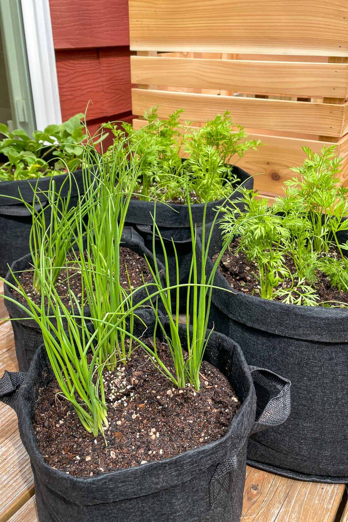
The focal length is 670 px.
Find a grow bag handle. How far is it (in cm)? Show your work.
Pixel: (270, 399)
Endpoints: (268, 369), (271, 427)
Span in pixels = sqrt((271 - 268)^2 + (427 - 369)^2) = 58 px
Physical span ≈ 6.8 cm
Distance from the camera = focal length * physical span / span in pixels = 670 * 6.8 / 58 = 78.6 cm
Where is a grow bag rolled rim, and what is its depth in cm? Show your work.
Pixel: (155, 466)
Endpoints: (30, 453), (246, 439)
Span in pixels = sqrt((246 - 30)^2 + (453 - 439)^2) = 216 px
Physical span ≈ 22.3 cm
Distance from the camera = focal length * physical span / span in pixels = 670 * 22.3 / 216 = 69.2 cm
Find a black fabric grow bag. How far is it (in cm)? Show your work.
Pixel: (30, 326)
Endpoints: (13, 331), (143, 242)
Span in pixels = sqrt((143 - 13)^2 + (331 - 242)^2) = 158 px
Physical span ≈ 22.4 cm
Distance from the camera = focal length * physical span / span in pixels = 670 * 22.4 / 158 = 95.0 cm
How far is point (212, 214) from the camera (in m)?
1.160
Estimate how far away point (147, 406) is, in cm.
79.4
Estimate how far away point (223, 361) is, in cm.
85.1
